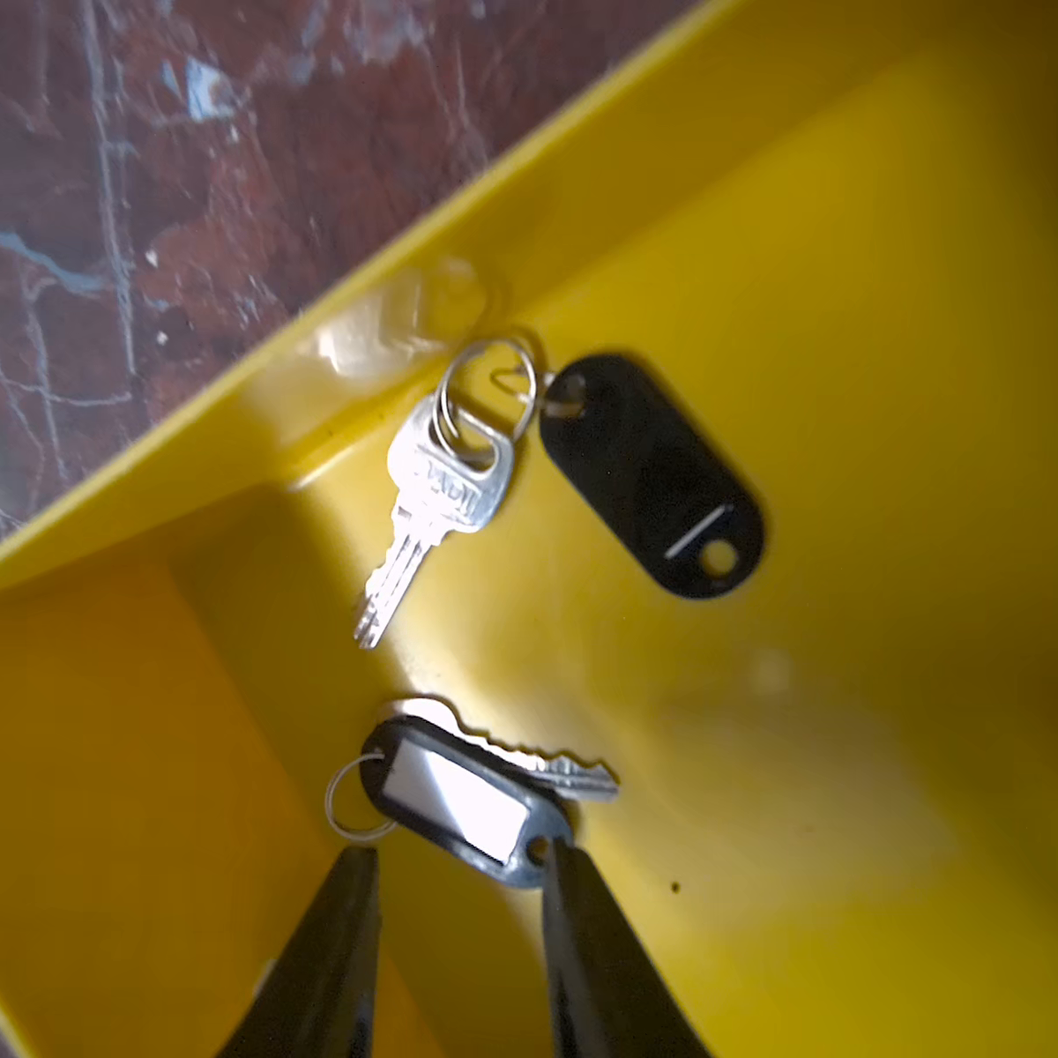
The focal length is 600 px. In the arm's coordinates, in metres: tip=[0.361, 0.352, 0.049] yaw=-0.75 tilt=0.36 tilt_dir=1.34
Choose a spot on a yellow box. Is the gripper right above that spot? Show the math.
Yellow box: pixel (945, 236)
Going straight down, the gripper lands at: (488, 765)
Gap right in the image ≈ 0.074 m
Gap up in the image ≈ 0.095 m
Image right, in the arm's axes = (cos(yaw), sin(yaw)) = (cos(-0.75), sin(-0.75)) = (0.732, -0.682)
Image up, in the arm's axes = (-sin(yaw), cos(yaw)) = (0.682, 0.732)
Move = gap right × image right + gap up × image up = 0.074 × (0.732, -0.682) + 0.095 × (0.682, 0.732) = (0.119, 0.019) m
New position = tip + move = (0.361, 0.352) + (0.119, 0.019) = (0.480, 0.371) m
Distance to move = √(0.119² + 0.019²) = 0.121 m
Lined up (within 0.02 m)? 0.121 ≥ 0.02, so no
